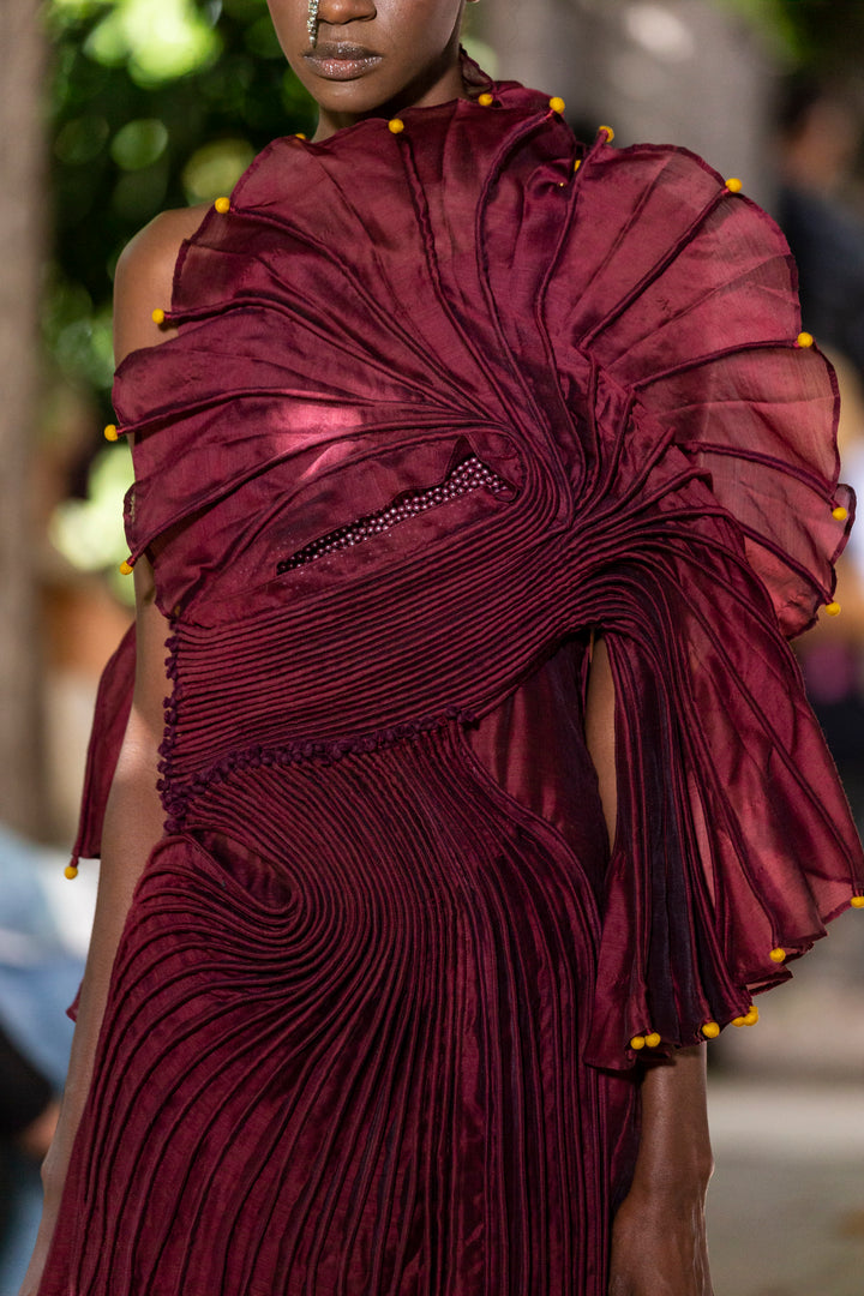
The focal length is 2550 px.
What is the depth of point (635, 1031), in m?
1.444
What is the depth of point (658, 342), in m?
1.554
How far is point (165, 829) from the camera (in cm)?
155.7
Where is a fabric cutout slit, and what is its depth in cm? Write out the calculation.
Location: (403, 511)
Opposite edges: (276, 568), (493, 469)
Size in pixels = sqrt((493 - 276)^2 + (568 - 469)^2) = 239 px
Actual size ≈ 14.5 cm
Distance from the camera = focal length * actual size / size in pixels = 2550 * 14.5 / 239 = 154.7 cm
